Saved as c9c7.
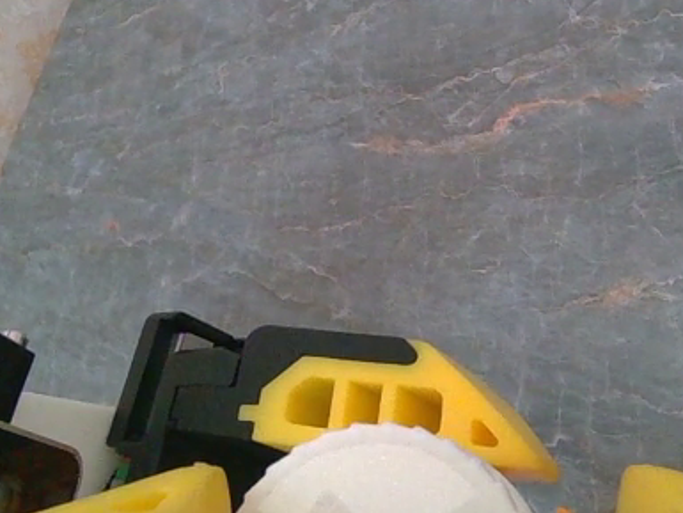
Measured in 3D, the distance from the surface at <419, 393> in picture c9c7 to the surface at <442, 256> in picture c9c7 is 0.23 m.
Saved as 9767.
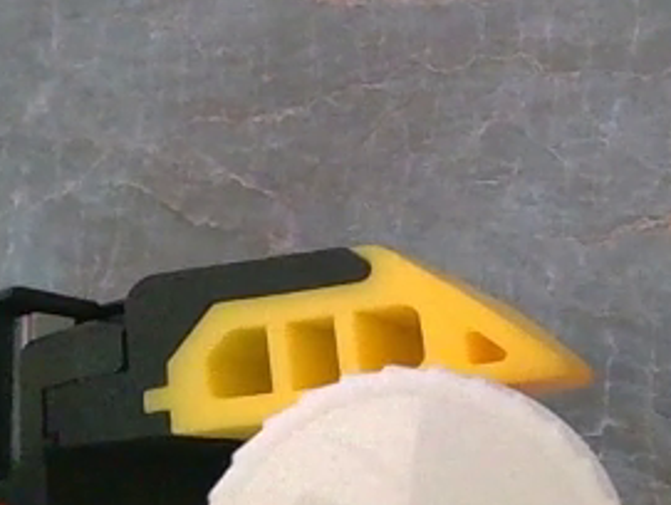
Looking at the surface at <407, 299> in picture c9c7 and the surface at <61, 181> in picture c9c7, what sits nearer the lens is the surface at <407, 299> in picture c9c7.
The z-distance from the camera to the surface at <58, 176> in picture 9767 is 0.45 m.
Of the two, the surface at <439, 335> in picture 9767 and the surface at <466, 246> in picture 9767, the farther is the surface at <466, 246> in picture 9767.
